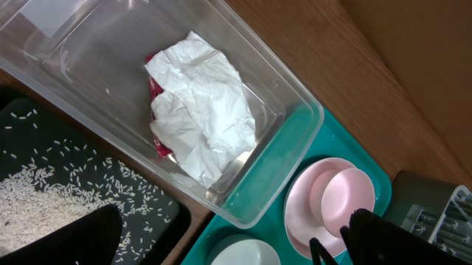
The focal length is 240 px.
Operator: The white napkin seen at (203, 124): which way does the pale pink plate seen at (305, 227) have to move to get there, right or left?
Robot: left
Operator: Image-space vertical direction needed to move the pale pink plate seen at (305, 227) onto the white napkin seen at (203, 124): up or down?
Robot: up
Operator: Does the white napkin seen at (203, 124) span more than 290 millimetres in width?
Robot: no
